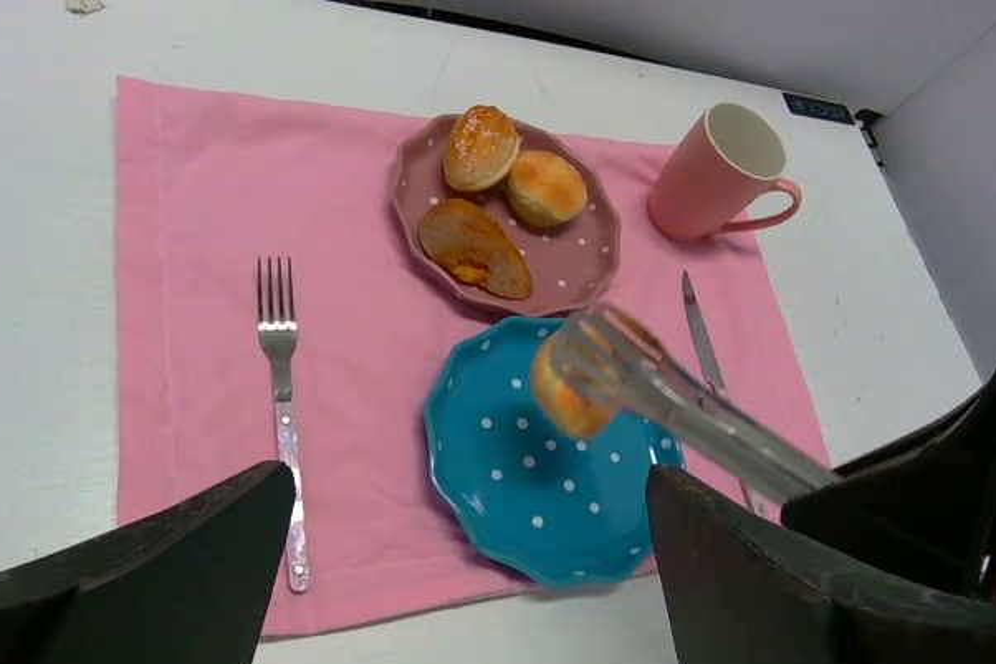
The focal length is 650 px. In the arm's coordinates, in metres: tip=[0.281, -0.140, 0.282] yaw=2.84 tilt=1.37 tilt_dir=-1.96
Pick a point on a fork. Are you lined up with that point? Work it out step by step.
Fork: at (280, 414)
Where the gripper would land, going straight down: (313, 626)
Offset right in the image ≈ -0.037 m
Offset up in the image ≈ 0.123 m
Image right, in the arm's axes = (cos(yaw), sin(yaw)) = (cos(2.84), sin(2.84)) = (-0.955, 0.297)
Image up, in the arm's axes = (-sin(yaw), cos(yaw)) = (-0.297, -0.955)
Move = offset right × image right + offset up × image up = -0.037 × (-0.955, 0.297) + 0.123 × (-0.297, -0.955) = (-0.001, -0.128) m
Goal = tip + move = (0.281, -0.140) + (-0.001, -0.128) = (0.280, -0.268) m
Distance to move = √((-0.001)² + (-0.128)²) = 0.128 m
Lined up (within 0.02 m)? 0.128 ≥ 0.02, so no
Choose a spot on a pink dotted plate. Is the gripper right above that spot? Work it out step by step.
Pink dotted plate: at (588, 249)
Where the gripper would land, going straight down: (313, 626)
Offset right in the image ≈ 0.185 m
Offset up in the image ≈ 0.309 m
Image right, in the arm's axes = (cos(yaw), sin(yaw)) = (cos(2.84), sin(2.84)) = (-0.955, 0.297)
Image up, in the arm's axes = (-sin(yaw), cos(yaw)) = (-0.297, -0.955)
Move = offset right × image right + offset up × image up = 0.185 × (-0.955, 0.297) + 0.309 × (-0.297, -0.955) = (-0.268, -0.240) m
Goal = tip + move = (0.281, -0.140) + (-0.268, -0.240) = (0.013, -0.380) m
Distance to move = √((-0.268)² + (-0.240)²) = 0.360 m
Lined up (within 0.02 m)? 0.360 ≥ 0.02, so no
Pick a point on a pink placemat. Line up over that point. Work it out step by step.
Pink placemat: at (205, 249)
Where the gripper would land, going straight down: (313, 626)
Offset right in the image ≈ -0.102 m
Offset up in the image ≈ 0.234 m
Image right, in the arm's axes = (cos(yaw), sin(yaw)) = (cos(2.84), sin(2.84)) = (-0.955, 0.297)
Image up, in the arm's axes = (-sin(yaw), cos(yaw)) = (-0.297, -0.955)
Move = offset right × image right + offset up × image up = -0.102 × (-0.955, 0.297) + 0.234 × (-0.297, -0.955) = (0.028, -0.254) m
Goal = tip + move = (0.281, -0.140) + (0.028, -0.254) = (0.309, -0.394) m
Distance to move = √(0.028² + (-0.254)²) = 0.256 m
Already lined up (within 0.02 m)? 0.256 ≥ 0.02, so no
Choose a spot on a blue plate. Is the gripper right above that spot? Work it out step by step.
Blue plate: at (536, 497)
Where the gripper would land, going straight down: (313, 626)
Offset right in the image ≈ 0.137 m
Offset up in the image ≈ 0.090 m
Image right, in the arm's axes = (cos(yaw), sin(yaw)) = (cos(2.84), sin(2.84)) = (-0.955, 0.297)
Image up, in the arm's axes = (-sin(yaw), cos(yaw)) = (-0.297, -0.955)
Move = offset right × image right + offset up × image up = 0.137 × (-0.955, 0.297) + 0.090 × (-0.297, -0.955) = (-0.158, -0.045) m
Goal = tip + move = (0.281, -0.140) + (-0.158, -0.045) = (0.123, -0.185) m
Distance to move = √((-0.158)² + (-0.045)²) = 0.164 m
Lined up (within 0.02 m)? 0.164 ≥ 0.02, so no
